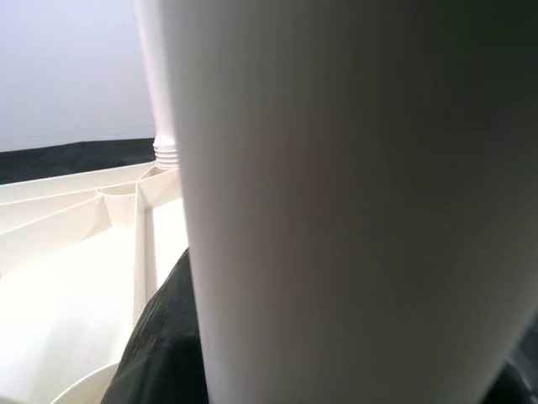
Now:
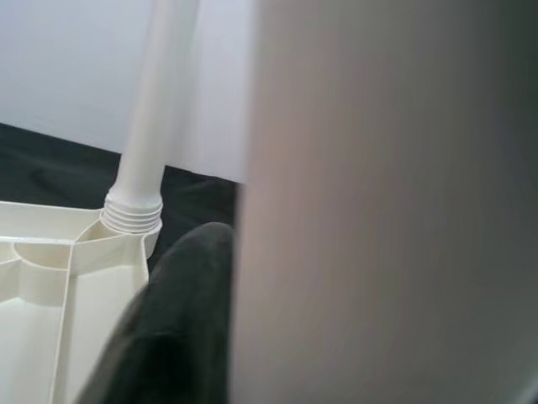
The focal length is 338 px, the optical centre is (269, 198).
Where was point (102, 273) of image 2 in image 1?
[168, 203]
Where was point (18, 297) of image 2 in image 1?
[112, 226]
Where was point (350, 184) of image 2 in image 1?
out of view
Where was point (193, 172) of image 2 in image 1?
hidden
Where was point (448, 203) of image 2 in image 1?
out of view
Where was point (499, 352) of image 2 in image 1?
out of view
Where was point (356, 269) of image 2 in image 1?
out of view
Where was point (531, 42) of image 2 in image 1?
out of view
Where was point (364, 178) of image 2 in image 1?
out of view
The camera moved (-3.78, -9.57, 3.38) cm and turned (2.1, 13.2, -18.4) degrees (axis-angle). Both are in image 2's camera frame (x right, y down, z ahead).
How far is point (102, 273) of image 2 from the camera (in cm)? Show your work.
Match in image 1: (168, 203)
Lens distortion: small
Without the rotation = (168, 203) rotated by (-2.1, -13.2, 18.4) degrees = (79, 168)
Shift in y = 168 - 273 = -105 px
Pixels from centre = 168 - 198 = -30 px
Depth = (focal length * move down - pixels from centre * move ahead) / shift = (338 * (-9.57) - (-30) * 3.38) / (-105) = (-3234.66 - (-101.4)) / (-105) = -3133.26 / (-105) = 29.8 cm
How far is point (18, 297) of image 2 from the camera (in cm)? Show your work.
Match in image 1: (112, 226)
Lens distortion: small
Without the rotation = (112, 226) rotated by (-2.1, -13.2, 18.4) degrees = (2, 171)
Shift in y = 171 - 297 = -126 px
Pixels from centre = 171 - 198 = -27 px
Depth = (focal length * move down - pixels from centre * move ahead) / shift = (338 * (-9.57) - (-27) * 3.38) / (-126) = (-3234.66 - (-91.26)) / (-126) = -3143.4 / (-126) = 24.9 cm
